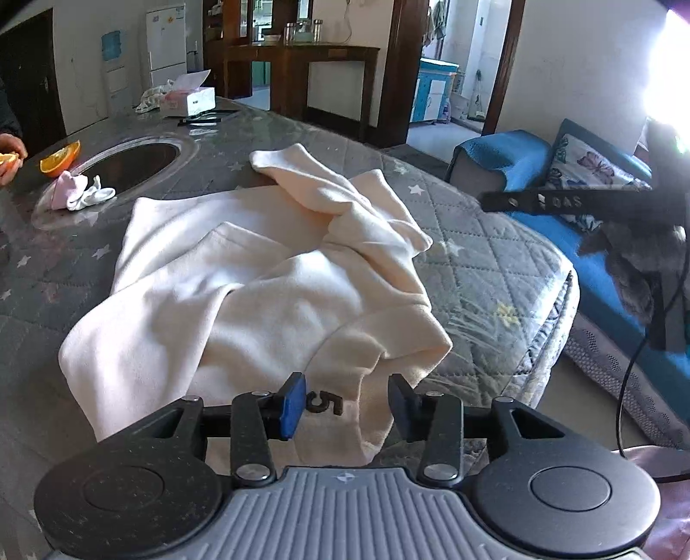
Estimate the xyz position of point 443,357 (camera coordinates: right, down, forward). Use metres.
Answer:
(0.062, 0.035, 0.198)

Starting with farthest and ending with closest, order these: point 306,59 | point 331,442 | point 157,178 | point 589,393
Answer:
point 306,59 → point 589,393 → point 157,178 → point 331,442

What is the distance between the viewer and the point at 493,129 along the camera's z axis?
150.3cm

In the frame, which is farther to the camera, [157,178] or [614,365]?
[614,365]

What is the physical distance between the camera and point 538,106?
1217 mm

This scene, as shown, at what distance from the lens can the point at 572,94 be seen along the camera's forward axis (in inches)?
40.76

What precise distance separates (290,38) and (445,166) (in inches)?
57.15

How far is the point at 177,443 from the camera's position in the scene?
2.60 inches

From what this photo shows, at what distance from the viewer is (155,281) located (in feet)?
0.68

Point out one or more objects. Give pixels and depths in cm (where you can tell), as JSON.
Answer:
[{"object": "cream sweatshirt", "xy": [242, 280]}, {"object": "grey quilted table", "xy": [487, 259], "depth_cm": 29.0}, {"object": "tissue box", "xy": [190, 99], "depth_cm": 53.2}, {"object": "round metal basin", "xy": [134, 166], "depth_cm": 39.9}, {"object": "blue sofa", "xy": [597, 276], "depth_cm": 81.1}]

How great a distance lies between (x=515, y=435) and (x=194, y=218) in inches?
12.27

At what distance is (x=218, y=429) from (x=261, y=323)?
100 mm

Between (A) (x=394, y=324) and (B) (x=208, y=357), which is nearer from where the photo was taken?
(B) (x=208, y=357)

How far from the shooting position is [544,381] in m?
0.21

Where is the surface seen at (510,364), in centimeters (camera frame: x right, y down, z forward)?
(11.8, 4.5, 20.9)

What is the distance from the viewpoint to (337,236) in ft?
0.79

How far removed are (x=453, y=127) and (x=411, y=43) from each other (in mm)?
1490

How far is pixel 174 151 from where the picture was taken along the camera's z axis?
431 mm
